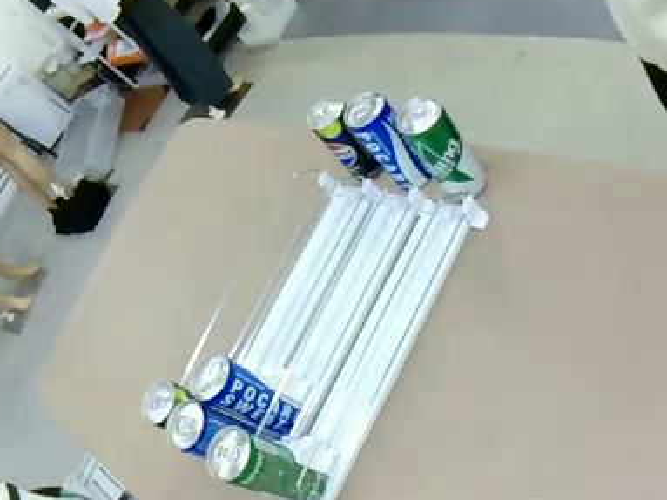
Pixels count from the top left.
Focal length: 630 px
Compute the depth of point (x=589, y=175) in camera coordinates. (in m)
around 0.647 m
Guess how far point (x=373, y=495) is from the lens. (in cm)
around 60.5 cm
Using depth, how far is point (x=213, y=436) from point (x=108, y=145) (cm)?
around 304.6 cm
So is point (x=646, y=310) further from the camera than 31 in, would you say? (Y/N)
N
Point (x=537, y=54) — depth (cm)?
around 200.4 cm
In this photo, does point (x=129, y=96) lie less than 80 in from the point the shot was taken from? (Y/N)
N
